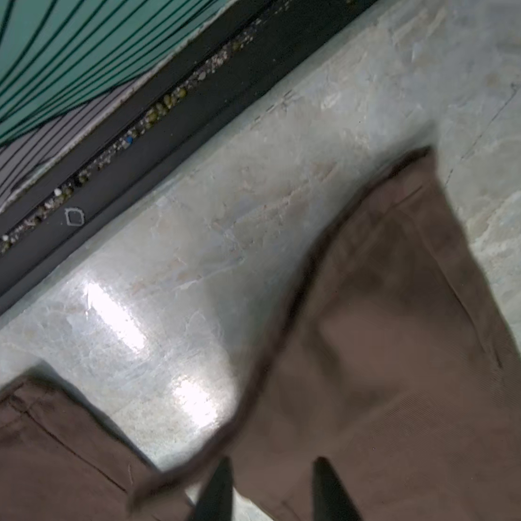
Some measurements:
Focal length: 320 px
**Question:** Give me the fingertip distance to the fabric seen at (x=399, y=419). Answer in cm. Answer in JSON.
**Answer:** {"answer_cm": 17}

